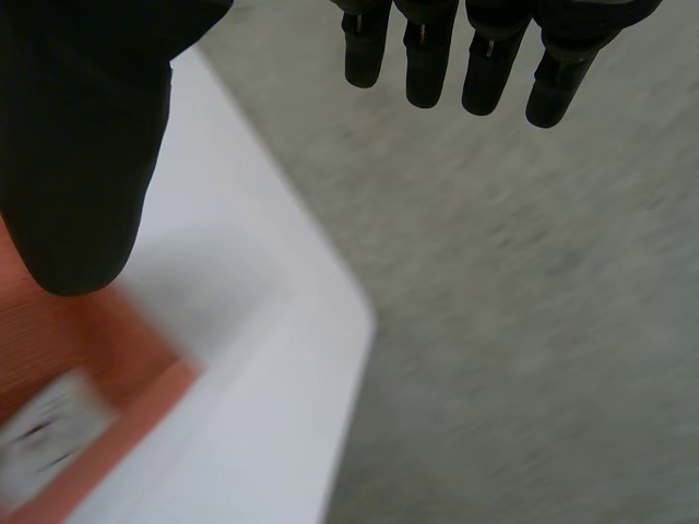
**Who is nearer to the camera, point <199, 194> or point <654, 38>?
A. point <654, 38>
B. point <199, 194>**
B

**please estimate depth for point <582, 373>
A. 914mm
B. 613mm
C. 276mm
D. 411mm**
B

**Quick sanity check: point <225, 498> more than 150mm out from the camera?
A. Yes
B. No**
A

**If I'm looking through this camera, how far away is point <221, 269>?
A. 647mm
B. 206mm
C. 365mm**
C

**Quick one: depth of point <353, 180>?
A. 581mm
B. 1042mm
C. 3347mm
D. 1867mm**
A

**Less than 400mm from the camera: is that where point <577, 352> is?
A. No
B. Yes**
A

